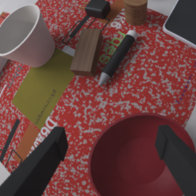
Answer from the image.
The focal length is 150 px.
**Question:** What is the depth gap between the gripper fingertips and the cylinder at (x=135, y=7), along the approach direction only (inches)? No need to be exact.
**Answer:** 4 inches.

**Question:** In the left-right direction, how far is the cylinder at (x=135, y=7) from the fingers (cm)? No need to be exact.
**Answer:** 3 centimetres to the right.

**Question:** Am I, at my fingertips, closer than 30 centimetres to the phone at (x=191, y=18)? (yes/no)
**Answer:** Yes.

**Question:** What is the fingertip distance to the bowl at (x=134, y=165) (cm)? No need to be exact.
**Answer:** 8 centimetres.

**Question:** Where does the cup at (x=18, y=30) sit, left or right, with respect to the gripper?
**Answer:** Left.

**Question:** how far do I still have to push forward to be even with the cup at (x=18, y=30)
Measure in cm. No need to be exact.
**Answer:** 13 centimetres.

